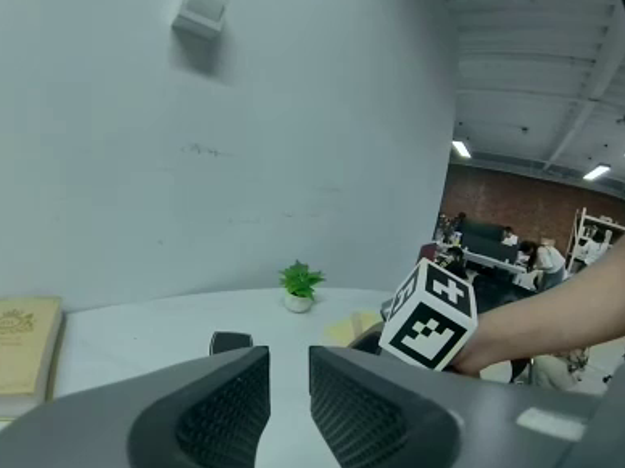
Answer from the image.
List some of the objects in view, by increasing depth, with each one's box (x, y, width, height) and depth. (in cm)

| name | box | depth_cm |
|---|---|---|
| small black object | [209, 331, 46, 24] | 36.4 |
| yellow sticky note | [325, 310, 58, 37] | 46.2 |
| small green potted plant | [280, 261, 45, 53] | 50.3 |

